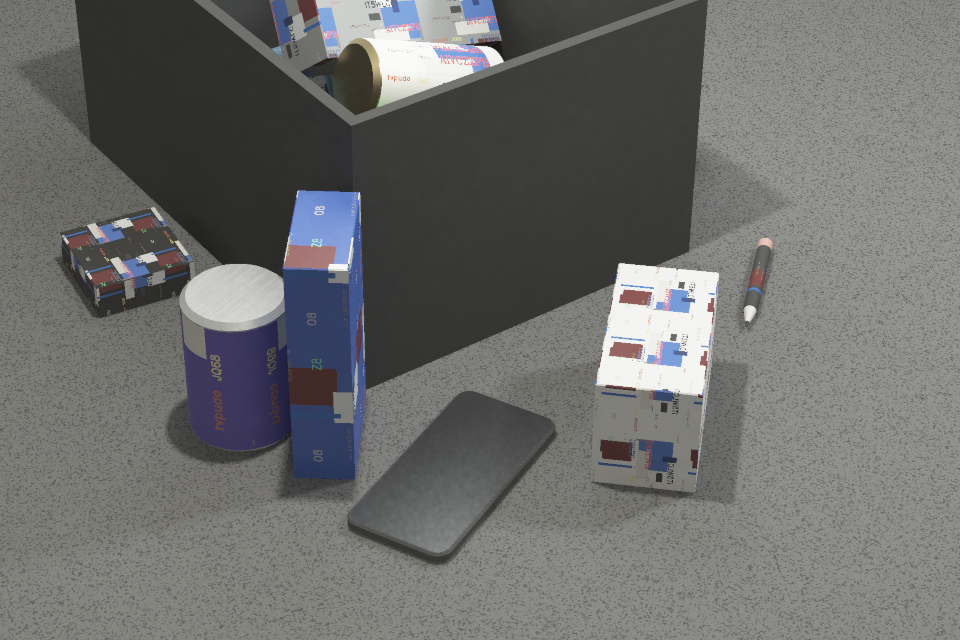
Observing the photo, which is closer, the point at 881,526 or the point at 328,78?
the point at 881,526

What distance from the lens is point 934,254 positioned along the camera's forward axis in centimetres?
175.3

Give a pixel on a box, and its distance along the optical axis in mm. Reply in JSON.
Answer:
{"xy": [654, 378], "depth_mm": 1492}

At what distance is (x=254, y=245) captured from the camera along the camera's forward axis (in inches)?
65.89

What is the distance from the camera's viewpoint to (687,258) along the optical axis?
1746 mm

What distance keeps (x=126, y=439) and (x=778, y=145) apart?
0.615 metres

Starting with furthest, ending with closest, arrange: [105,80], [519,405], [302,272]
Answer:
[105,80], [519,405], [302,272]

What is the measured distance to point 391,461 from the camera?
61.15 inches

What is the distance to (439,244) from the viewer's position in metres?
1.585

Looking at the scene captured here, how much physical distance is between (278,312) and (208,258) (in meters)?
0.249

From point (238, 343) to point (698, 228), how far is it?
43.8 cm

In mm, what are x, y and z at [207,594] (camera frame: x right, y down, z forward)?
(-172, 173, 1449)

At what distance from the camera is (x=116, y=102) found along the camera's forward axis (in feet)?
5.894

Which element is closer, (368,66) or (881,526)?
(881,526)

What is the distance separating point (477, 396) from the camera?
159.7 centimetres

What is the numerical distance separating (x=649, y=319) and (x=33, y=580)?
439mm

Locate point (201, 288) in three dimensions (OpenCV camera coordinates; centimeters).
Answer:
(-18.5, -2.1, 152.4)

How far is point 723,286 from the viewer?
1.717 metres
